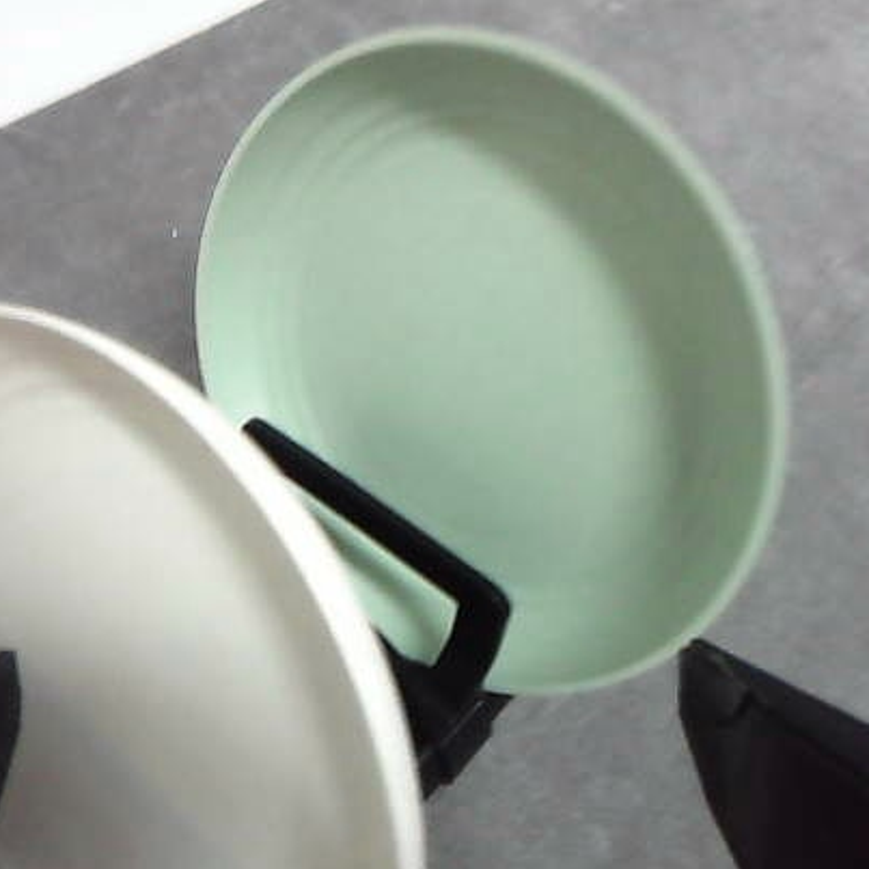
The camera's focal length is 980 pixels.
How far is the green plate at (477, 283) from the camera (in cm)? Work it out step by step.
True size ≈ 19.4 cm
Edges: (279, 96), (741, 576)
Size in the image = √((741 - 279)² + (576 - 96)²) = 666 px
Depth = focal length × true size / size in the image = 980 × 19.4 / 666 = 28.5 cm
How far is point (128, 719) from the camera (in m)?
0.226
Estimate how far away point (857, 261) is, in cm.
50.8
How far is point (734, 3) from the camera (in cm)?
68.3
